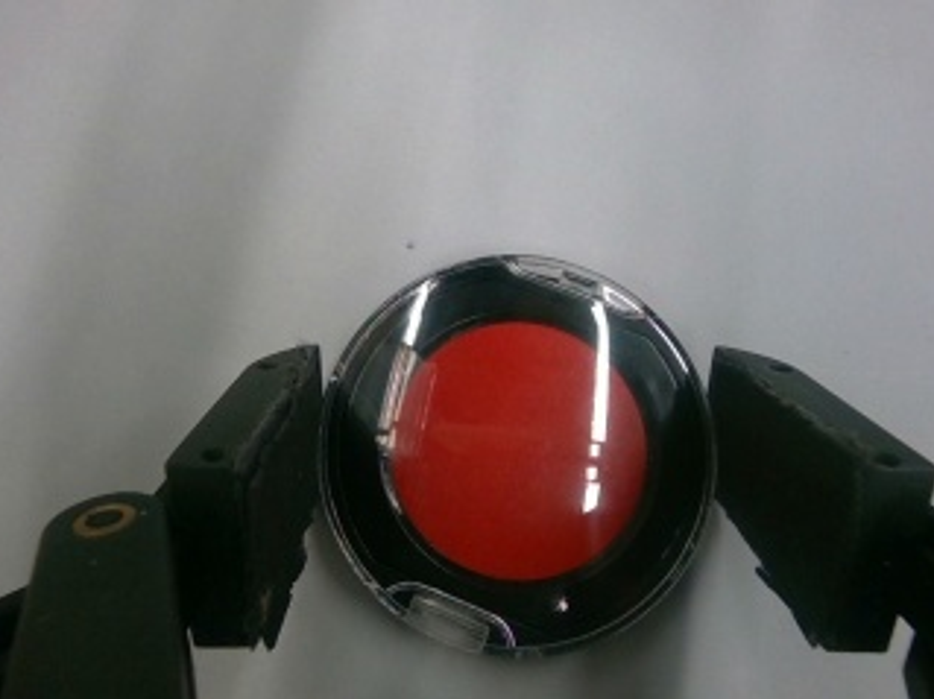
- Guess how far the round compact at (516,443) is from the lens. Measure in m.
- ~0.088 meters
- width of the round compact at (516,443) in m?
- ~0.053 meters
